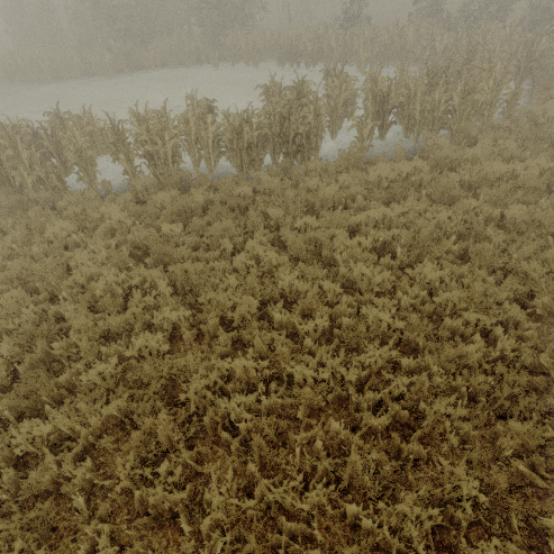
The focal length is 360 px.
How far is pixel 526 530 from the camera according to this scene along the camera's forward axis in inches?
150

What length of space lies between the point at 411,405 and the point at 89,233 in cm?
768

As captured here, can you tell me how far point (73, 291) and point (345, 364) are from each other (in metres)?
5.38

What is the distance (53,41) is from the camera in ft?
94.5

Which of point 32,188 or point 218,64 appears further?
point 218,64

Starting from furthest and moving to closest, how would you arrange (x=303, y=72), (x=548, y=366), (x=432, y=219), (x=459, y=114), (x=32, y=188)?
(x=303, y=72), (x=459, y=114), (x=32, y=188), (x=432, y=219), (x=548, y=366)

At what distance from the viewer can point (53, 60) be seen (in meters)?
25.2

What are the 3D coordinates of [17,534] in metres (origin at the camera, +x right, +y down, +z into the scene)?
(-2.70, 2.67, 3.56)

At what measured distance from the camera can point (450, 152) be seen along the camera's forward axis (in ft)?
31.6

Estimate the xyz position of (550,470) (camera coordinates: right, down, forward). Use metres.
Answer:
(3.05, 2.17, 4.17)

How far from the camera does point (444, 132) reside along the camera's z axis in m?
12.4

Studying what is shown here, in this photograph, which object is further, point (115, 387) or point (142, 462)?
point (115, 387)

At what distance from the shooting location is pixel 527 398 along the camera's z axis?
457cm

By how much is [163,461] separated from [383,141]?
11.5 m

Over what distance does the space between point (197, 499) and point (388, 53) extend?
2182 cm

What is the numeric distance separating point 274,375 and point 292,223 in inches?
155

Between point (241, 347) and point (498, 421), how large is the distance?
11.9 feet

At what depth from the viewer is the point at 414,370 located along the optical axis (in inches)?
207

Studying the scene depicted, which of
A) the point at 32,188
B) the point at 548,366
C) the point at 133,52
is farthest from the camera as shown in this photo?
the point at 133,52

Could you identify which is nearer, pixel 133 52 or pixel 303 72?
pixel 303 72

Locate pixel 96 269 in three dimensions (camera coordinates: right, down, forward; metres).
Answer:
(-3.78, -0.16, 7.30)

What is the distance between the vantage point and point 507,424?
15.4 feet

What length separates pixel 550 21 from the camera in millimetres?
18501
